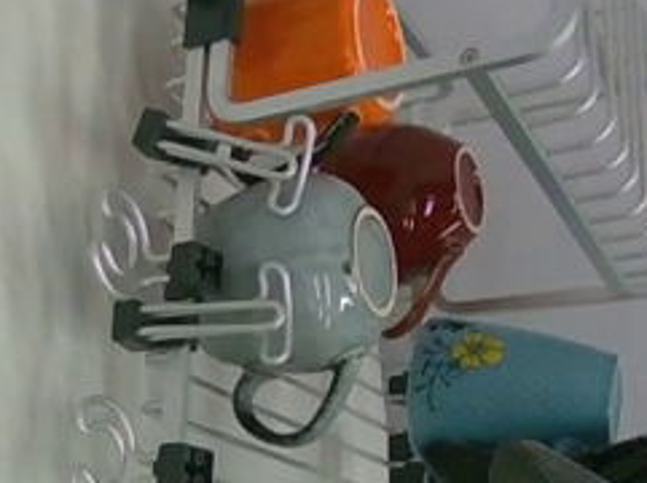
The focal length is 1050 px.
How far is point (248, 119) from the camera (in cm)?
48.6
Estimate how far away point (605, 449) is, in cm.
51.4
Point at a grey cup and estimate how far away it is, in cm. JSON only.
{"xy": [331, 245], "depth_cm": 47.8}
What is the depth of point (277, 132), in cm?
50.0
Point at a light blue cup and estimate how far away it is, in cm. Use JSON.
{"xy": [492, 385], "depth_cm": 54.8}
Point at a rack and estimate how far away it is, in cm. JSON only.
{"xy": [575, 89], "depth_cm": 45.3}
